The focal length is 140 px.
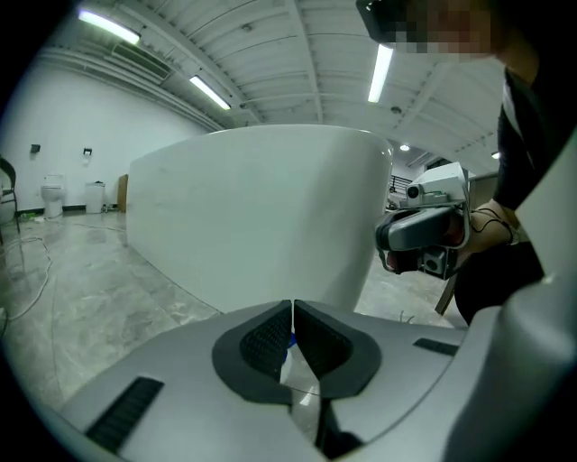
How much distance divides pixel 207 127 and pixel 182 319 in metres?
4.971

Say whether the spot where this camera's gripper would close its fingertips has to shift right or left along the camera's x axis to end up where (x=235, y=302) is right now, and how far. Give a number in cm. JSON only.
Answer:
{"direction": "left", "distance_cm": 17.6}

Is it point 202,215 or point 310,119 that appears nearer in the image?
point 202,215

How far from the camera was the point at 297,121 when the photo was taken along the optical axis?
3.150 metres

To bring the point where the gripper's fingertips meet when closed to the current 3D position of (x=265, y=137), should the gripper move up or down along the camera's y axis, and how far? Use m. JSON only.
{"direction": "up", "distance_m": 0.284}

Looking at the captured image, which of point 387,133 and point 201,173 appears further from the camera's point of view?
point 387,133

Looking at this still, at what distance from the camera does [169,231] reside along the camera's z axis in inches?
16.92

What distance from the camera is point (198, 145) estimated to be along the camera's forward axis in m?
0.345

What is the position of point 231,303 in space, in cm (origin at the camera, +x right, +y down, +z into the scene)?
(-18.6, 22.0, 38.0)

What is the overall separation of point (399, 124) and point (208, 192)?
412.9 cm

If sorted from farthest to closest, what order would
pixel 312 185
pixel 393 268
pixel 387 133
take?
pixel 387 133
pixel 312 185
pixel 393 268

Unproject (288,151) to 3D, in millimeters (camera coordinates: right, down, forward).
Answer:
(-4, -182, 275)

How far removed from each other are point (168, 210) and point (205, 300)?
1.207 ft

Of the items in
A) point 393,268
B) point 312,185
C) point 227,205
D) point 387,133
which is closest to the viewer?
point 393,268

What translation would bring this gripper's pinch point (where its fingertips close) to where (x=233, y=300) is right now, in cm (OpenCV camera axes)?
(-18.5, 15.4, 26.6)

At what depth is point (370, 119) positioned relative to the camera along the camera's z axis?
2.417 meters

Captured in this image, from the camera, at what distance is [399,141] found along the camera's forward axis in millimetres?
2573

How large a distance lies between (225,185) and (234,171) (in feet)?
0.143

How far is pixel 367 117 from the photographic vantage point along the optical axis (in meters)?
2.405

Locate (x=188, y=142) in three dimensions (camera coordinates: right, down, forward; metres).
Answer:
(-0.354, -0.318, 0.356)

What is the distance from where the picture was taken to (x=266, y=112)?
2940 mm

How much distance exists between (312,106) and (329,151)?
364.4 centimetres

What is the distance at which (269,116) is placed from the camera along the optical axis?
123.19 inches

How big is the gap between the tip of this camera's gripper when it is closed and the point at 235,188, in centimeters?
30.8

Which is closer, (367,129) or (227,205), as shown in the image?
(227,205)

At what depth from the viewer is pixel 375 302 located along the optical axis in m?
0.630

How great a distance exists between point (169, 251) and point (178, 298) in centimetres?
19.1
